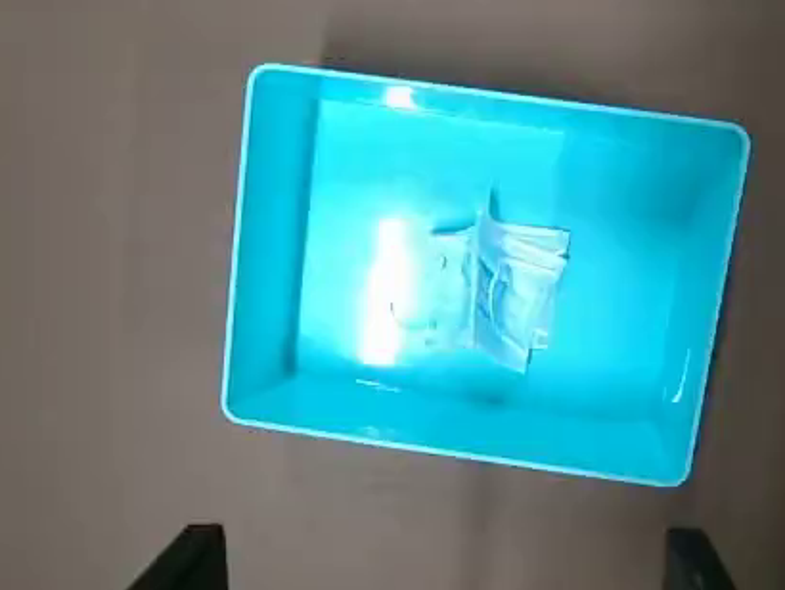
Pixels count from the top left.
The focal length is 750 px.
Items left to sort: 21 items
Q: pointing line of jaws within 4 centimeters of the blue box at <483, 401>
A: no
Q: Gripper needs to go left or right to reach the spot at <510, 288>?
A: right
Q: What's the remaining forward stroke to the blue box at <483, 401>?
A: 43.6 centimeters
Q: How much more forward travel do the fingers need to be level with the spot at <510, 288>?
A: 43.0 centimeters
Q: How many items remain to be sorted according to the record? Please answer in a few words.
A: 21 items
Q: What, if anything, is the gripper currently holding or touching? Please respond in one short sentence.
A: The gripper is not holding or touching anything.
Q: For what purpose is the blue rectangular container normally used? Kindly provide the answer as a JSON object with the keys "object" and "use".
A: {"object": "blue rectangular container", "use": "storing or carrying items"}
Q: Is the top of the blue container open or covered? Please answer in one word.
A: Open
